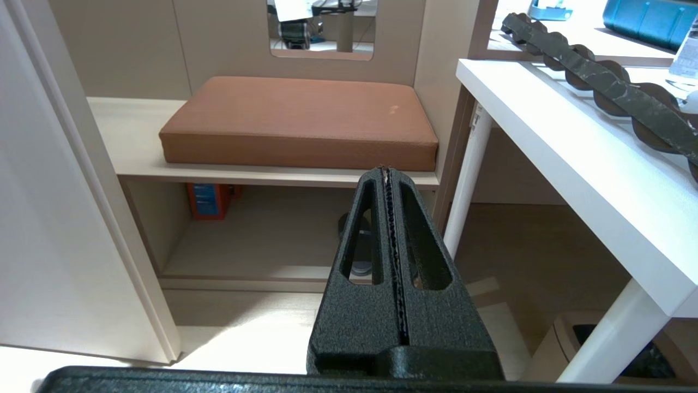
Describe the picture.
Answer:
A black gripper points toward a low shelf unit with a brown cushion on it, with a white table to the right and a pale panel to the left.
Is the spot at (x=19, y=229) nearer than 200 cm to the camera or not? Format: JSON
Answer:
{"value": true}
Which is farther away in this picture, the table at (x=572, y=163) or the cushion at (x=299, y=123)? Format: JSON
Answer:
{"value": "cushion"}
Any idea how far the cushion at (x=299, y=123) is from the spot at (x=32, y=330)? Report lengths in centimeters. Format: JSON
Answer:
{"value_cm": 86.3}
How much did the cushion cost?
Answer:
I can't tell its price from the photo.
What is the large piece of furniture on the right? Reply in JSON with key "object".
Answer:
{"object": "white table"}
